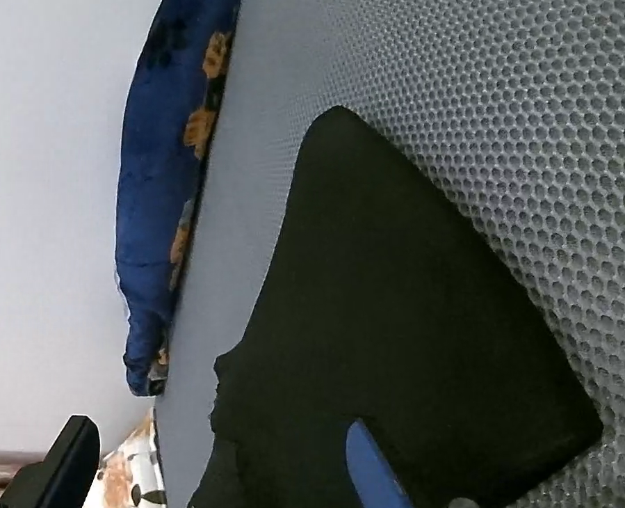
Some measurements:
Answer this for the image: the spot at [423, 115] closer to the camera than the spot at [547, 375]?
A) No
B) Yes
A
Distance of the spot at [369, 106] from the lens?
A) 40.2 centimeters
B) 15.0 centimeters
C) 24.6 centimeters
C
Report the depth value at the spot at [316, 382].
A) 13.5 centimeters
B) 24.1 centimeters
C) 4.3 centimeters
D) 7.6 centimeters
B
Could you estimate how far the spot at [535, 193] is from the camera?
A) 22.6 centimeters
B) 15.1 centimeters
B
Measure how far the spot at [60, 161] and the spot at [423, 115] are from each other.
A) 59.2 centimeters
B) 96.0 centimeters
A
